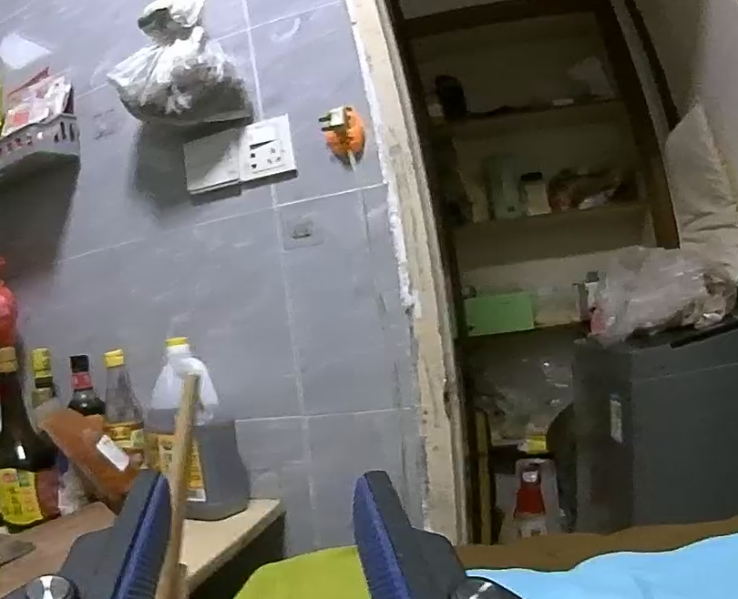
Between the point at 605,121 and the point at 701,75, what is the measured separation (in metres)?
0.588

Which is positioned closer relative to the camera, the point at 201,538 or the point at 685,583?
the point at 685,583

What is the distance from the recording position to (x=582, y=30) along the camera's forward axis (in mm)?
1898

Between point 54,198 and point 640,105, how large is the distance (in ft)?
6.132

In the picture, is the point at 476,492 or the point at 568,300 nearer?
the point at 476,492

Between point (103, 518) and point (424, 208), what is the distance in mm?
572

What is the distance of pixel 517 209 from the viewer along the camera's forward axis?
1962mm

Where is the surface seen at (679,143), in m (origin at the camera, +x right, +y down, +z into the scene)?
(0.971, -0.480, 1.484)

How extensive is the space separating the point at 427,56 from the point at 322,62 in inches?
56.66

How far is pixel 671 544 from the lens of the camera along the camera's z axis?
401 millimetres

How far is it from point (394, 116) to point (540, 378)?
1.360 metres

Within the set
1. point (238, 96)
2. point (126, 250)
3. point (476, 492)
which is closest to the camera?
point (238, 96)

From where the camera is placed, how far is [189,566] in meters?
0.530

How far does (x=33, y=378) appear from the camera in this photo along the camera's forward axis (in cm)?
83.6

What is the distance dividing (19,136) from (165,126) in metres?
0.245

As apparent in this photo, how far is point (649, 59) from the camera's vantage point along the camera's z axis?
5.498 feet

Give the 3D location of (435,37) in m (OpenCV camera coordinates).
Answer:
(0.297, -1.023, 2.033)

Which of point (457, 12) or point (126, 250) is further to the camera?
point (457, 12)

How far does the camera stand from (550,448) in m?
1.662

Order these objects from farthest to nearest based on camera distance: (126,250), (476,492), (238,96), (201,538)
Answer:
1. (476,492)
2. (126,250)
3. (238,96)
4. (201,538)

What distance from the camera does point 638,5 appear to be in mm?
1613

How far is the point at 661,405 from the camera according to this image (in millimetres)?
981

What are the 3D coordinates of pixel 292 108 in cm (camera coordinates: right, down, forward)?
(-10.3, -27.7, 77.3)
